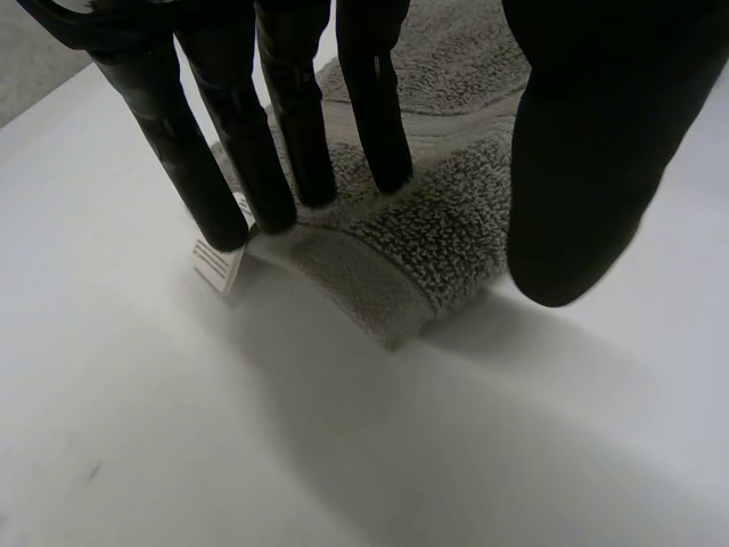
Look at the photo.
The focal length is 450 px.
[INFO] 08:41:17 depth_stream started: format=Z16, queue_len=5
Query: Depth-wise, pixel [480, 480] or the white label at pixel [219, 266]: which comes first?
Result: pixel [480, 480]
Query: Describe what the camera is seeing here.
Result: A black robotic hand with several fingers reaches down from the top of the view over a grey-brown towel. The towel lies on a smooth white surface and has a small tag sticking out at its edge. A soft shadow falls across the surface in front of it.
Query: Which is nearer to the camera, would you say: pixel [581, 397] or pixel [309, 342]?
Result: pixel [581, 397]
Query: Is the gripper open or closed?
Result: It is open, with a wide gap between the thumb and the other fingers.
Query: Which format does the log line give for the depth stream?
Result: The depth stream format is Z16.
Query: Verify: pixel [703, 524] has smaller depth from the camera than pixel [90, 145]. Write 1 for yes and 0 for no.
Result: 1
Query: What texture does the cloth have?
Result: It has a looped, fuzzy terry texture with smoother flat woven bands.
Query: For the log: distance between pixel [581, 397] and the white label at pixel [219, 266]? Use millimetres. Leave out the unit.
Result: 144
